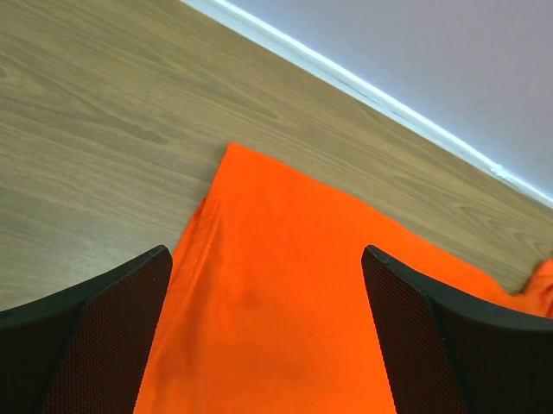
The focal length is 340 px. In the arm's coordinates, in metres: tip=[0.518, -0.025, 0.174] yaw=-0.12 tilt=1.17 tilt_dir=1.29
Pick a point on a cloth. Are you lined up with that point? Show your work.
Cloth: at (265, 331)
Spot straight below the gripper: (210, 277)
Gap right in the image ≈ 0.050 m
Gap up in the image ≈ -0.045 m
Image right, in the arm's axes = (cos(yaw), sin(yaw)) = (cos(-0.12), sin(-0.12)) = (0.993, -0.120)
Image up, in the arm's axes = (-sin(yaw), cos(yaw)) = (0.120, 0.993)
Move = gap right × image right + gap up × image up = 0.050 × (0.993, -0.120) + (-0.045) × (0.120, 0.993) = (0.044, -0.051) m
Goal = tip + move = (0.518, -0.025) + (0.044, -0.051) = (0.562, -0.076) m
Distance to move = √(0.044² + (-0.051)²) = 0.067 m
Lined up (within 0.02 m)? 0.067 ≥ 0.02, so no
